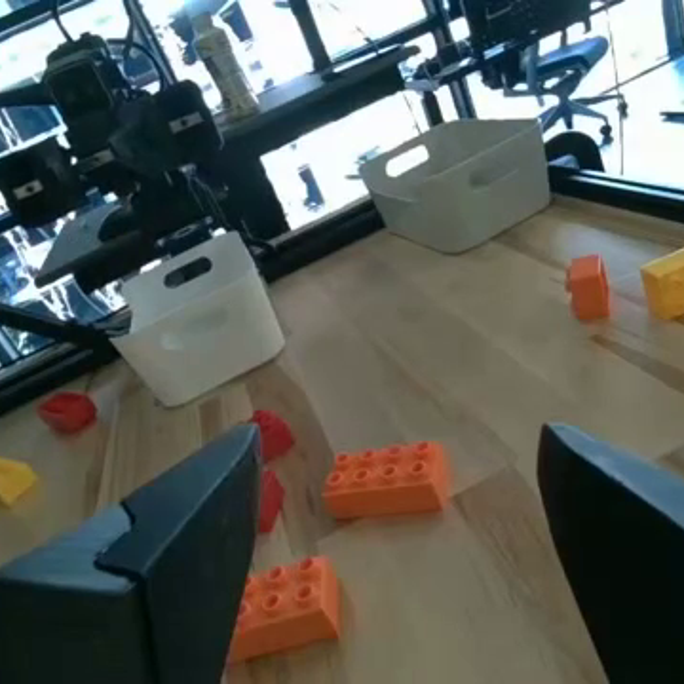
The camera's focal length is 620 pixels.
If the red block near [274, 430] and the orange brick near [588, 287] were swept rightward together in the camera's view, which of the orange brick near [588, 287] or the red block near [274, 430] would be at the back, liable to be bumped from behind?
=> The red block
Putting the red block near [274, 430] into the spot the orange brick near [588, 287] currently occupies means moving it which way in the image, left or right?
=> Right
Would a line sliding down from the top of the photo reach the orange brick near [588, 287] before the orange block near [287, 618]?
=> Yes
